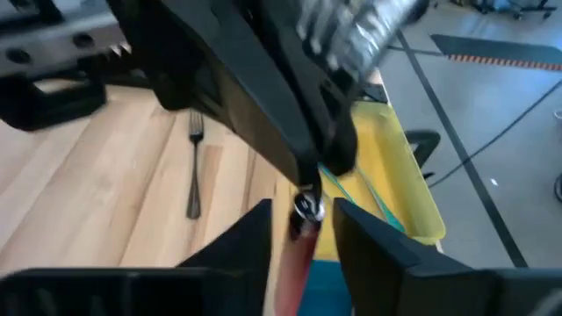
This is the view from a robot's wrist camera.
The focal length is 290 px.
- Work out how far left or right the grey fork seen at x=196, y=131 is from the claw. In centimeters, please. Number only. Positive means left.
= 15.3
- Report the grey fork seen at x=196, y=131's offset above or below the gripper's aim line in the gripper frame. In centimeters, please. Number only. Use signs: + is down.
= 6.9
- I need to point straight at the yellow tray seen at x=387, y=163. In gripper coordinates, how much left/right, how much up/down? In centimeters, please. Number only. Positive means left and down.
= -17.3, 12.0
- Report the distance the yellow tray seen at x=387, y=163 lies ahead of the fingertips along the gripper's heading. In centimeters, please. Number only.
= 35.5
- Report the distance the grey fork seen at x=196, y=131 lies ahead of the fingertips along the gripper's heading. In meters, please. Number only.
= 0.375
